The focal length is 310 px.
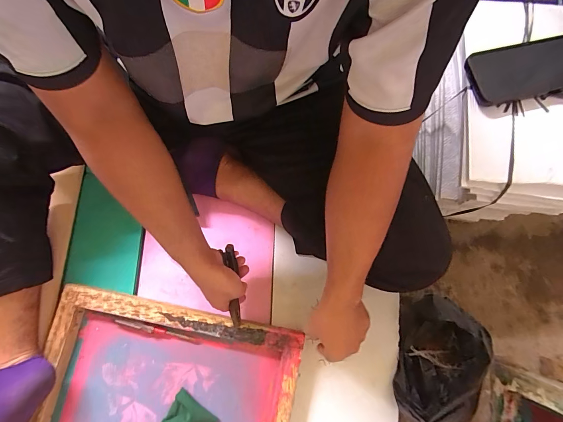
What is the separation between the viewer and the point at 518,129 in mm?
420

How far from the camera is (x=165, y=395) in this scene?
0.567m

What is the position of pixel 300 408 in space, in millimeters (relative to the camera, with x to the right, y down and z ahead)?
(34, 358, 562)

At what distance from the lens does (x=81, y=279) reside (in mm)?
607

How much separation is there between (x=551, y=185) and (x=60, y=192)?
81.1 centimetres

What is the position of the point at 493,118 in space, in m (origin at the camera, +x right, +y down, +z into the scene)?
(0.288, -0.126, 0.426)

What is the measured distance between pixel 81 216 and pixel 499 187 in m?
0.743

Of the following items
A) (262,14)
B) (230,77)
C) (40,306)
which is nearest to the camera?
(262,14)

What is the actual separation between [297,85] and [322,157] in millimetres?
141

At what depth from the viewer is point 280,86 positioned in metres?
0.435

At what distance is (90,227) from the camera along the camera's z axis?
633mm

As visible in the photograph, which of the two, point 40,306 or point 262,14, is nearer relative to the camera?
point 262,14

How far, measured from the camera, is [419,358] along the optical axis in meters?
0.561

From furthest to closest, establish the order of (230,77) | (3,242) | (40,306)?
(40,306), (3,242), (230,77)

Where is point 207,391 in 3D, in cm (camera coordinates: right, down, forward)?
(-13.7, 33.2, 56.8)

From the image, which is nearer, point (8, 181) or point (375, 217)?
point (375, 217)

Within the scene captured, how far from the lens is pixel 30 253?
54.3 cm

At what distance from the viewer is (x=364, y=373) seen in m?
0.561

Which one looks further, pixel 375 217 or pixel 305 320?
pixel 305 320

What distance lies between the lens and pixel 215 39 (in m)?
0.342

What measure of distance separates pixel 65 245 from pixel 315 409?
0.580 m

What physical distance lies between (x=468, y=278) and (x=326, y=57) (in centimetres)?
50.5

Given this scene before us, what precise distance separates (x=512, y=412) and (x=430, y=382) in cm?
13.2
